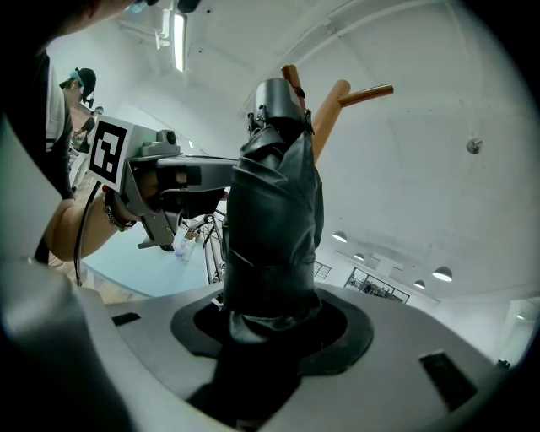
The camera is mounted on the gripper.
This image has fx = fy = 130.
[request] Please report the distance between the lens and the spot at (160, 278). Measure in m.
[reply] Approximately 0.600 m.
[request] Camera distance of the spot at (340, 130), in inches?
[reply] Approximately 77.5 in.
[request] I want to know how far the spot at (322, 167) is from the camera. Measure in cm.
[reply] Approximately 320.1 cm.
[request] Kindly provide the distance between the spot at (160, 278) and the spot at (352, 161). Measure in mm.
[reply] Approximately 3557 mm.
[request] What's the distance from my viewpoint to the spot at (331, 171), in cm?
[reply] Approximately 317.6 cm.
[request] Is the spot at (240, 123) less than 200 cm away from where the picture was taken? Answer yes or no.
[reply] No.
